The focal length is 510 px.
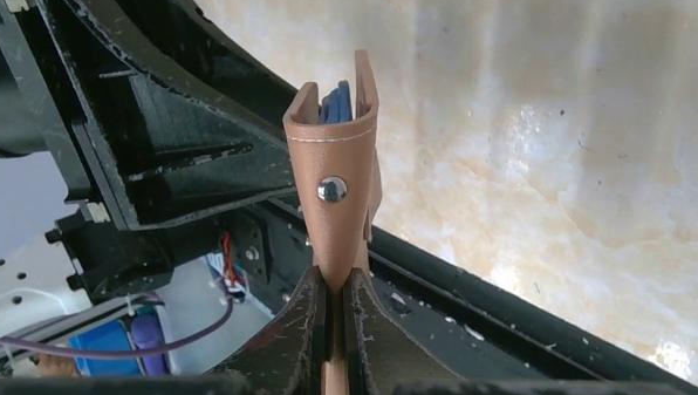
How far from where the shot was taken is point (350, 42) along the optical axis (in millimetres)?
308

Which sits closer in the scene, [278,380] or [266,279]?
[278,380]

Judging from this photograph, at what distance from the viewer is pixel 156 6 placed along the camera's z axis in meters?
0.21

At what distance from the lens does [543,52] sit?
0.720ft

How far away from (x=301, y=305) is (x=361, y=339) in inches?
0.85

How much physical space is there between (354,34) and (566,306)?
192 mm

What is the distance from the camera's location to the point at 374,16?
0.29 meters

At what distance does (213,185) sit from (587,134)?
159mm

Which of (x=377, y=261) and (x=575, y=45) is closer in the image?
(x=575, y=45)

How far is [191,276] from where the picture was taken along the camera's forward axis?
26.79 inches

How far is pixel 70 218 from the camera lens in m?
0.44

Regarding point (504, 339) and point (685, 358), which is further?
point (504, 339)

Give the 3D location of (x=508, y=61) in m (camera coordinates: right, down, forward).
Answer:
(0.074, -0.063, 0.233)

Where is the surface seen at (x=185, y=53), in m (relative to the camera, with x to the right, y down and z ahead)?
(-0.069, -0.061, 0.214)

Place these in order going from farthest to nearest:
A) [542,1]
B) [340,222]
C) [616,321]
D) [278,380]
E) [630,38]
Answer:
[616,321], [542,1], [630,38], [340,222], [278,380]

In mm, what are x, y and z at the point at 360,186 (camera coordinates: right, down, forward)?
(3, -2, 121)

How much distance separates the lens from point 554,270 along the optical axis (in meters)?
0.25

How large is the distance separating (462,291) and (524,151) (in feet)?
0.35

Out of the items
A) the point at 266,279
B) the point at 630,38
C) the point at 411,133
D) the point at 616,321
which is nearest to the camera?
the point at 630,38

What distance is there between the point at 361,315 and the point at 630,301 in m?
0.18

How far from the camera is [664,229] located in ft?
0.67

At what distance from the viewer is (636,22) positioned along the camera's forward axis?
0.19 metres

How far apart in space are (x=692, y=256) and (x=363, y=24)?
20.3cm
